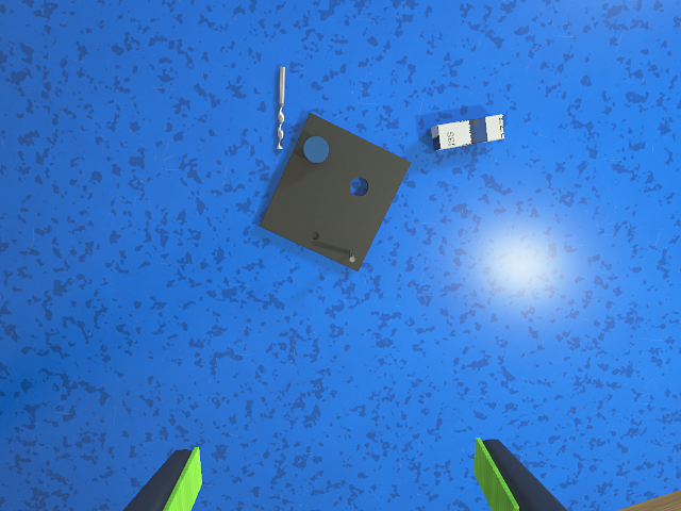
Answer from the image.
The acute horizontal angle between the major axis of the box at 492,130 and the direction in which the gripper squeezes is 8 deg.
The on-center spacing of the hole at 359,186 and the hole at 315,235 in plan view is 58mm.
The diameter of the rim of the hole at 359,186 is 17mm.
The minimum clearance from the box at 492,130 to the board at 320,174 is 24mm.
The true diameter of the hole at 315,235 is 7mm.
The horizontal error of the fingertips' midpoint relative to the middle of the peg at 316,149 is 115mm.
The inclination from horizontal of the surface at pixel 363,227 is 0 deg.
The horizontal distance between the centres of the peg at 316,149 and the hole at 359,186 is 48mm.
